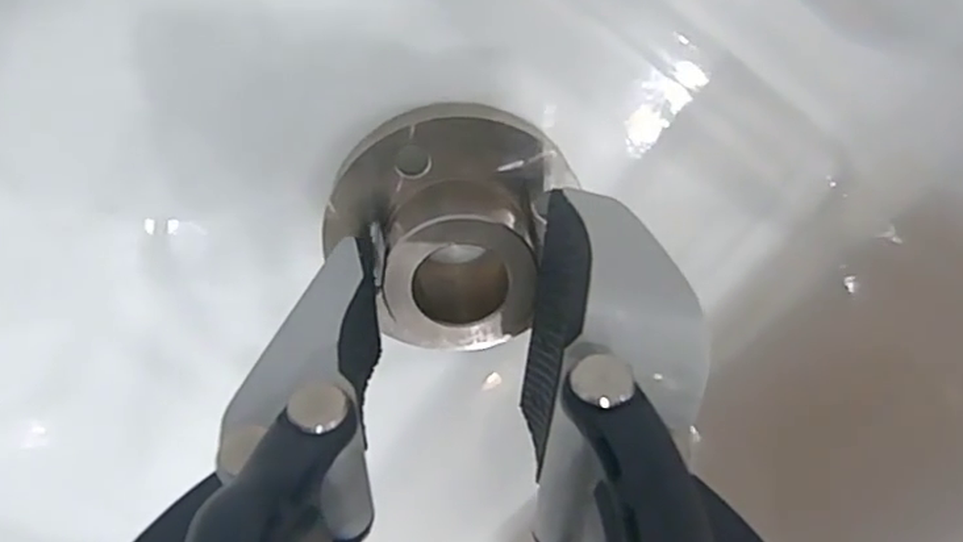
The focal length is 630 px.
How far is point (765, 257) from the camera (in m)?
0.159
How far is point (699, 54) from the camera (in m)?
0.133
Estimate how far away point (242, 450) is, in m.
0.079
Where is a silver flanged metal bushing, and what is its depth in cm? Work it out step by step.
Position in the image: (449, 184)
Edge pixels: (406, 340), (475, 106)
Size in the image = √((475 - 406)² + (340 - 106)²) = 244 px
Physical size ≈ 5.0 cm
Distance from the camera = focal length · physical size / size in the image = 630 · 5.0 / 244 = 12.9 cm
